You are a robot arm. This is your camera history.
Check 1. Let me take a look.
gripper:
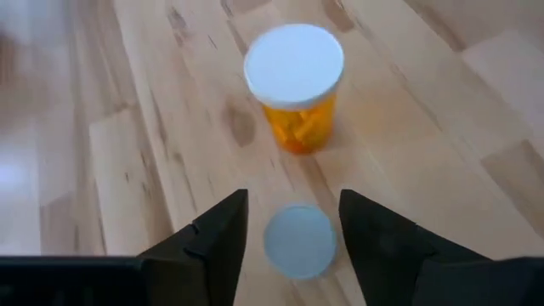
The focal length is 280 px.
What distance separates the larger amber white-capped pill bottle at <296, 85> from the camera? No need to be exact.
117 mm
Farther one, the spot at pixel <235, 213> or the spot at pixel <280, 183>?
the spot at pixel <280, 183>
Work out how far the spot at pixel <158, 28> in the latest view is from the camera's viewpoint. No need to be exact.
238 mm
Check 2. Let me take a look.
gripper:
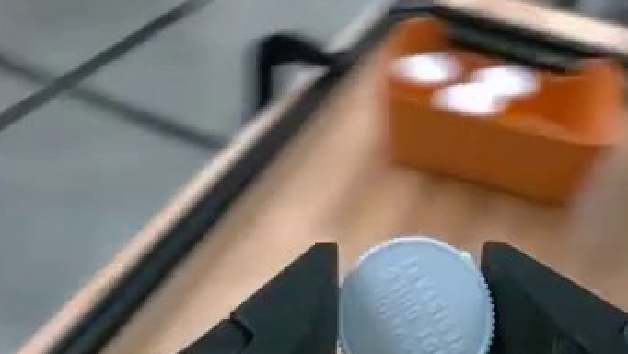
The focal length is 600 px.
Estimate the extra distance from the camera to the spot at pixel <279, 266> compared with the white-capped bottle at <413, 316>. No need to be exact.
335 mm
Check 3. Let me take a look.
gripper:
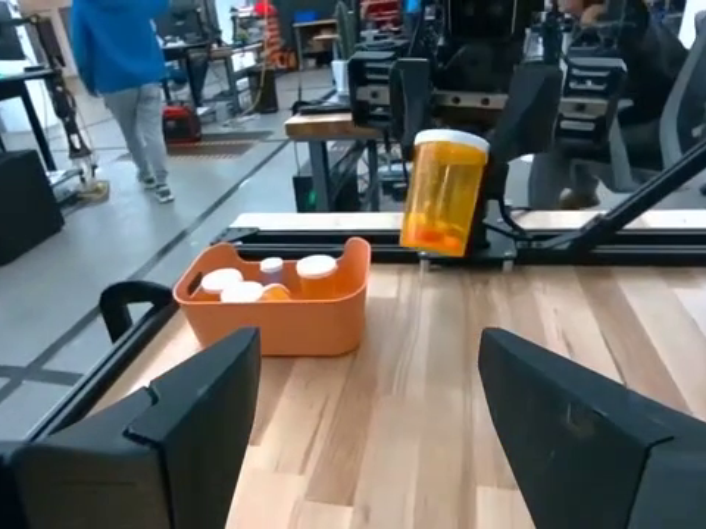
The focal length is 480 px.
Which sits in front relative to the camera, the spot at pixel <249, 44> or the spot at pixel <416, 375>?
the spot at pixel <416, 375>
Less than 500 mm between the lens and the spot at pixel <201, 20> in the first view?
yes
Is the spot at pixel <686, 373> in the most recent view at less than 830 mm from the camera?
yes
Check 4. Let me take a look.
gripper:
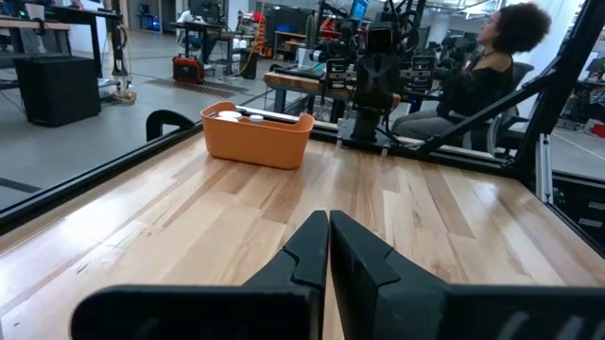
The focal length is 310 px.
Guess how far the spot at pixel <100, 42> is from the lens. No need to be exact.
3657 mm
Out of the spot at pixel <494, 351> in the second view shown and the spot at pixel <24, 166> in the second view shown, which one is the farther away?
the spot at pixel <24, 166> in the second view shown
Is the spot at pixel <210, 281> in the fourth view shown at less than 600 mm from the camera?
yes
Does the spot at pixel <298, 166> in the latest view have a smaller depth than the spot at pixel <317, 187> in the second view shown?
no
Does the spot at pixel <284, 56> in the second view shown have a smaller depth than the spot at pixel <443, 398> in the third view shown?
no
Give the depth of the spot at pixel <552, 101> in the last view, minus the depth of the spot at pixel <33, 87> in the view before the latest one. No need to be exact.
-3028 mm
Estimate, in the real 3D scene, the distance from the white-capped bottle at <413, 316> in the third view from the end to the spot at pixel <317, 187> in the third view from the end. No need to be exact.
399 mm
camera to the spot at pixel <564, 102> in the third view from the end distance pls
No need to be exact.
542 mm
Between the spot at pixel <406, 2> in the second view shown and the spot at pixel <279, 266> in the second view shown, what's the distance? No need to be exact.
419 mm
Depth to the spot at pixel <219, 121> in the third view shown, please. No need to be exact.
5535 mm
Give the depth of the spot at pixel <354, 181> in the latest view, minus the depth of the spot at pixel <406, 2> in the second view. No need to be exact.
-161 mm
